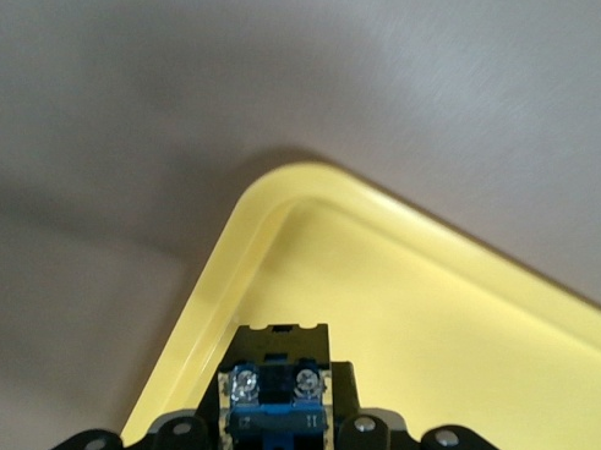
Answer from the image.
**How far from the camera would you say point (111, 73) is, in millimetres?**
226 mm

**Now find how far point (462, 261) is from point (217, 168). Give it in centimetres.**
12.7 cm

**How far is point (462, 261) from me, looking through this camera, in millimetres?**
220 mm

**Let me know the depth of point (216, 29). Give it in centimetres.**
21.6 cm

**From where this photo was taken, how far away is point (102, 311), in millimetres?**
269 mm

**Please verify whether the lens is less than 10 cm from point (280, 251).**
nope

